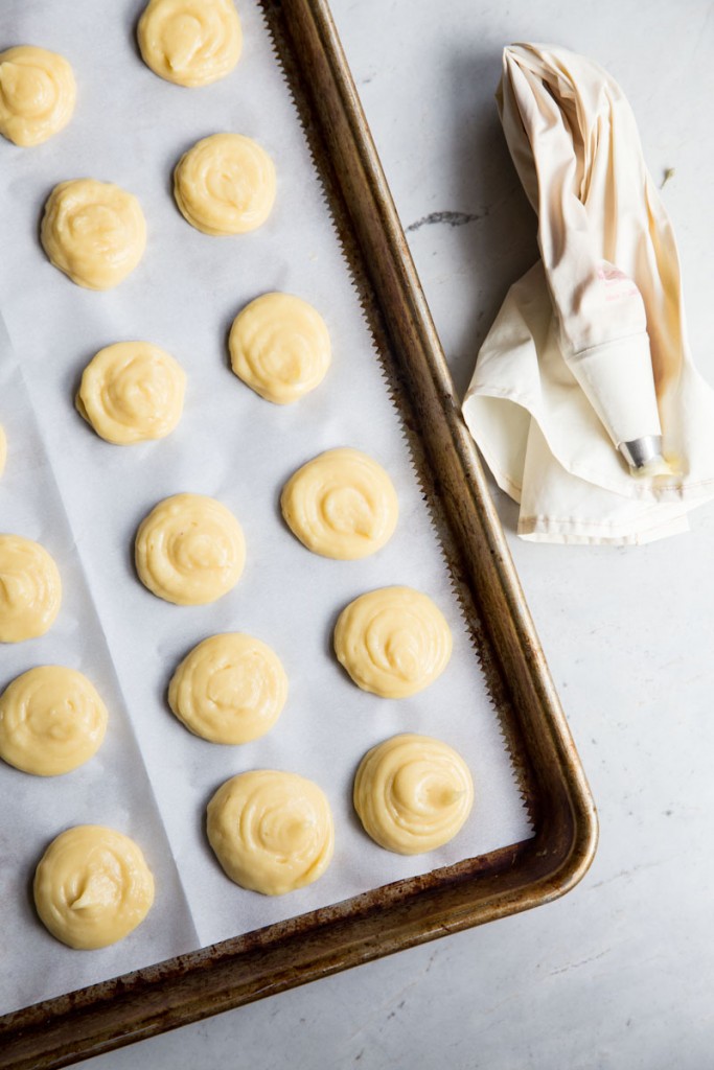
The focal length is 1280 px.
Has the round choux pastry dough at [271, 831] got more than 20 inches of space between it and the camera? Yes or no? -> no
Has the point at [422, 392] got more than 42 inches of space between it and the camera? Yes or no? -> no
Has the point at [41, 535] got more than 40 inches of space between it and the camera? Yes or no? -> no
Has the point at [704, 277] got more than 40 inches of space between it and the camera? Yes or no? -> no
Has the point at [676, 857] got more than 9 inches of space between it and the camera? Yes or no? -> yes
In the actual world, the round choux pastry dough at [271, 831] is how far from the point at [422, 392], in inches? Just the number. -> 6.2
